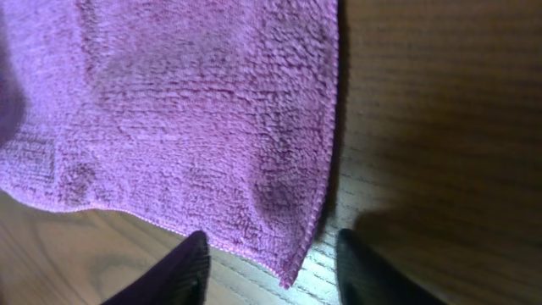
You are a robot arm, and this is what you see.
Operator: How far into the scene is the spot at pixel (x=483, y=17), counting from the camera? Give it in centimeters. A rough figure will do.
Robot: Estimated at 7 cm.
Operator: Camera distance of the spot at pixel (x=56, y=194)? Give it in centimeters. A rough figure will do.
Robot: I'd estimate 17 cm.
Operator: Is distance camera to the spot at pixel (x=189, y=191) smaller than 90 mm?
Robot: No.
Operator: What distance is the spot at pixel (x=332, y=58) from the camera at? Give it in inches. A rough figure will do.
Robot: Somewhere near 4 in.
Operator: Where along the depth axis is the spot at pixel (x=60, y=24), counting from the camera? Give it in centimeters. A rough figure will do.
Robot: About 17 cm from the camera.
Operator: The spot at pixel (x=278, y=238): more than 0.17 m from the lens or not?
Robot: No.
